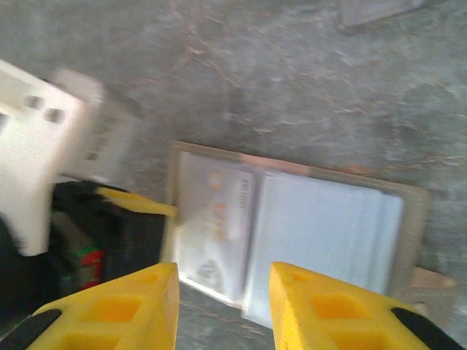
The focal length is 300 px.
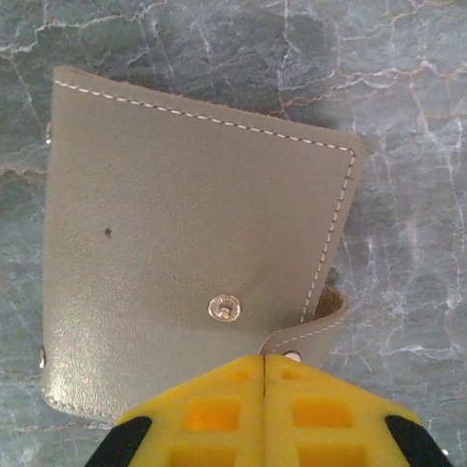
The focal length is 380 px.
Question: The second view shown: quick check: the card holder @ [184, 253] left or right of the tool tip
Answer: left

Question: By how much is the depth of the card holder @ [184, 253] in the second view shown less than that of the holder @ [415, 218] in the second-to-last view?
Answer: 5.1 centimetres

